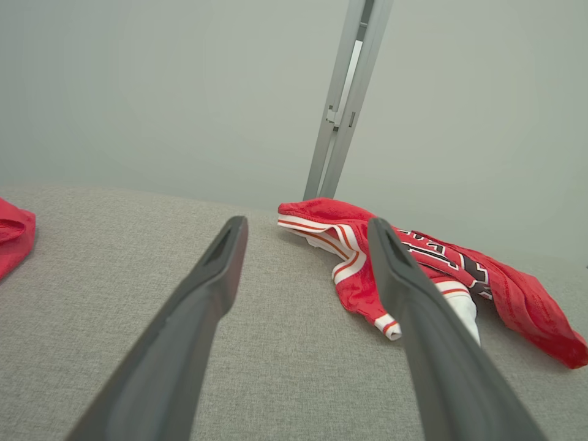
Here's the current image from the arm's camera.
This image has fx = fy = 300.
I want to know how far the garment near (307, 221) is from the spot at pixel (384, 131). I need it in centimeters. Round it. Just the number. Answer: 45
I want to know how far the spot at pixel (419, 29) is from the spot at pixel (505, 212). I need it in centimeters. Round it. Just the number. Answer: 56
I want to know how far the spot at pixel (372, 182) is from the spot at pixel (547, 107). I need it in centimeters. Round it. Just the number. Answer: 46
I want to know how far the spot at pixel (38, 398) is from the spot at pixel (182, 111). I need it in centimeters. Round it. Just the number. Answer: 61
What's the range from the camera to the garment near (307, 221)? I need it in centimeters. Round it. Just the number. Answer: 37
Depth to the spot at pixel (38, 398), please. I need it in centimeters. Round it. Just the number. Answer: 19
